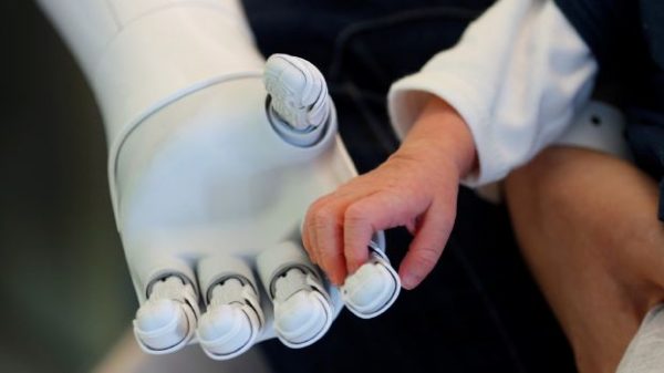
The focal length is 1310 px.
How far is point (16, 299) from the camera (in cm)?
45.8
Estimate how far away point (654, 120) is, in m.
0.478
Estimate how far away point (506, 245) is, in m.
0.559
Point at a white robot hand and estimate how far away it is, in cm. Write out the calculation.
Position in the image: (239, 216)
Edge pixels: (228, 358), (272, 57)
Apparent size = sqrt((272 - 228)^2 + (358 - 57)^2) = 304 px
True size: about 10.0 cm
Distance from the camera = focal length * true size / apparent size = 1310 * 10.0 / 304 = 43.1 cm
